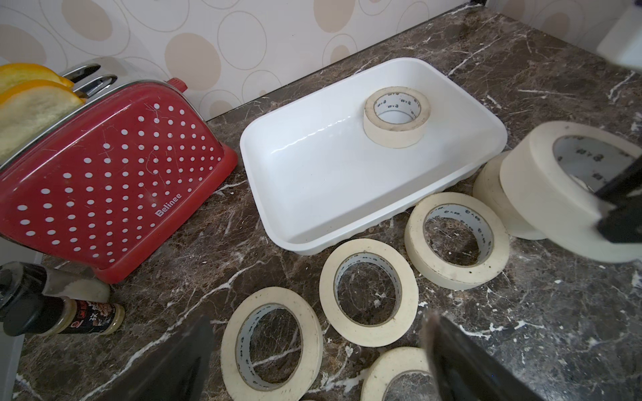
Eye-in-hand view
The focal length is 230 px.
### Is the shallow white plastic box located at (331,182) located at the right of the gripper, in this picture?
Yep

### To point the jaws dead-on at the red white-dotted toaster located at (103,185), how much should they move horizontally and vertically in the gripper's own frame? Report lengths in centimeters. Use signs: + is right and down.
(-26.6, 2.2)

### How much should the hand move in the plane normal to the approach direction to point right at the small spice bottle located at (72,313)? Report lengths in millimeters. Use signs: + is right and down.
(-301, 151)

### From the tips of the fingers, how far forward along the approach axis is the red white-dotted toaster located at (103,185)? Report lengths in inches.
7.6

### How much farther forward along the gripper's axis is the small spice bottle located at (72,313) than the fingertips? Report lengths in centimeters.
12.3

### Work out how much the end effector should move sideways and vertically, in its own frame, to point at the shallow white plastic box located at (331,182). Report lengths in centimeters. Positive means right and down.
(2.1, 6.2)

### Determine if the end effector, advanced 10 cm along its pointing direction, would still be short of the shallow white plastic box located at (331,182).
Yep

